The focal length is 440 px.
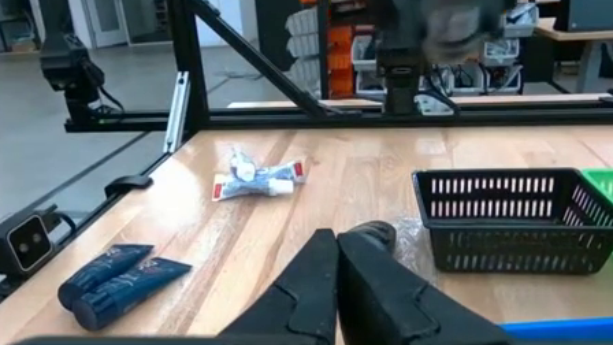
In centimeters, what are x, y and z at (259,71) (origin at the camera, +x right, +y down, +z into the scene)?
(-8.2, -17.3, 75.9)

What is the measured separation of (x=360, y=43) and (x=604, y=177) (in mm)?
2077

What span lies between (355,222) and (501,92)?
205.4 cm

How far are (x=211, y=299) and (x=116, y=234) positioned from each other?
6.76 inches

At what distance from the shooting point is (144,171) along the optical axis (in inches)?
24.90

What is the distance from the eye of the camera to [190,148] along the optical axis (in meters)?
0.723

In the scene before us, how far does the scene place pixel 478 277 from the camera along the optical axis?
0.380 meters

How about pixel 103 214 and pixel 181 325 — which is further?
pixel 103 214

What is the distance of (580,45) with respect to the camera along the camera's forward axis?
239.0cm

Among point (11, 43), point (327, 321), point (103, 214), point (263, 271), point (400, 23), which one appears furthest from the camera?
point (11, 43)

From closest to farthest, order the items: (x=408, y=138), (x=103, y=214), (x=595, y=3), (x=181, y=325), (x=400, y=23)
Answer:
(x=400, y=23) < (x=181, y=325) < (x=103, y=214) < (x=408, y=138) < (x=595, y=3)

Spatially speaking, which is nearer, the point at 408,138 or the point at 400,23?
the point at 400,23

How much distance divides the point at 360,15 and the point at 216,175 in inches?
11.54

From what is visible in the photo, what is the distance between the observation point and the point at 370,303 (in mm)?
72

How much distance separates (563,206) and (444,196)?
4.38 inches

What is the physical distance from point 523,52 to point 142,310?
7.610 feet

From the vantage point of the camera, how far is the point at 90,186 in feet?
8.443

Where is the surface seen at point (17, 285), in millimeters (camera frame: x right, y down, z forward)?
(-271, 106, 401)

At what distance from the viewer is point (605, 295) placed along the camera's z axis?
35.1cm

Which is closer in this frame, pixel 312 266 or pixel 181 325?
pixel 312 266

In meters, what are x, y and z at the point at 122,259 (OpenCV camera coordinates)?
(-0.172, 0.081, 0.405)

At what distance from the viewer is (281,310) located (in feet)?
0.211

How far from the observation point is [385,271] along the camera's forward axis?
0.257ft
